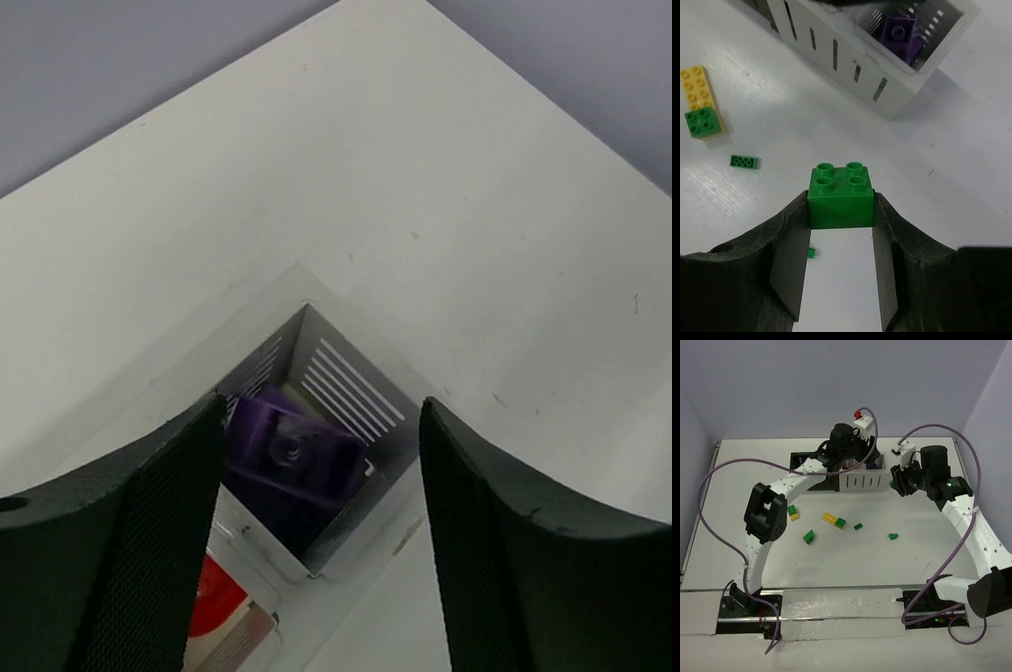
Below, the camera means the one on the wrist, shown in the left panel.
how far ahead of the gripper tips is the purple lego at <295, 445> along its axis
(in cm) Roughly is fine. 4 centimeters
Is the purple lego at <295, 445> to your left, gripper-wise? yep
